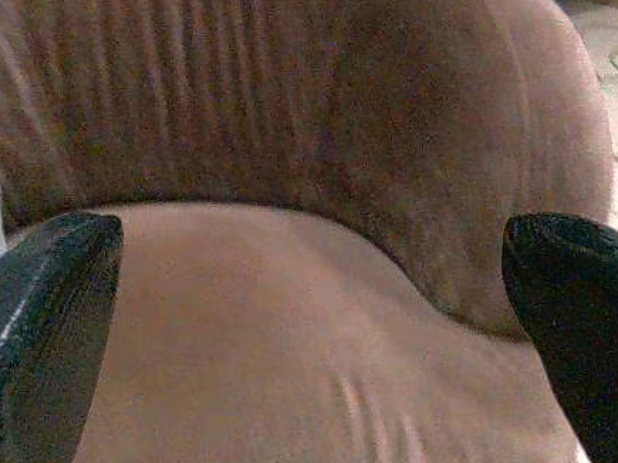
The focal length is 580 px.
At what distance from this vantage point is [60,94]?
67.1 centimetres

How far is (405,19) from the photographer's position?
1.865 ft

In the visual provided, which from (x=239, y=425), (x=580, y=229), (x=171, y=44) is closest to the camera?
(x=580, y=229)

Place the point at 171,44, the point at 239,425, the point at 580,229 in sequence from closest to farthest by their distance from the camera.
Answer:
the point at 580,229
the point at 239,425
the point at 171,44

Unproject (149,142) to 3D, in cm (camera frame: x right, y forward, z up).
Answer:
(-20.0, 70.2, 11.0)

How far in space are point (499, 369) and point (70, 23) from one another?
59.6 cm

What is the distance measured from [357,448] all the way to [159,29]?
0.503 meters

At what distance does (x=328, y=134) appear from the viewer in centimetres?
65.7

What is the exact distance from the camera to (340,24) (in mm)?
621

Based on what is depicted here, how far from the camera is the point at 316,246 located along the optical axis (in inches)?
26.16

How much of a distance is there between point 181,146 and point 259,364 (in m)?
0.319

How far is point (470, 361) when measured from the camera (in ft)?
1.764

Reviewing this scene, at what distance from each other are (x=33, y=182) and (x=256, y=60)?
316 millimetres

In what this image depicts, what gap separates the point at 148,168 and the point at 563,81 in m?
0.478

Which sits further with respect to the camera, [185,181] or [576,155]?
[185,181]

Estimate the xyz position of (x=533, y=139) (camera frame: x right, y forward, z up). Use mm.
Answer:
(178, 474, 74)

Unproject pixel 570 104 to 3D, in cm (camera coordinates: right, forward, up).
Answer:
(20.9, 47.5, 10.3)

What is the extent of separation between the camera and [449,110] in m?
0.521

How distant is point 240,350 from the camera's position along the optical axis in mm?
514

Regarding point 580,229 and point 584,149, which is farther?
point 584,149

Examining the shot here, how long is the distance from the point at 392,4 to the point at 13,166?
47.8 cm

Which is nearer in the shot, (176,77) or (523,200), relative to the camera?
(523,200)

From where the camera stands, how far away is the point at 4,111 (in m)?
0.651
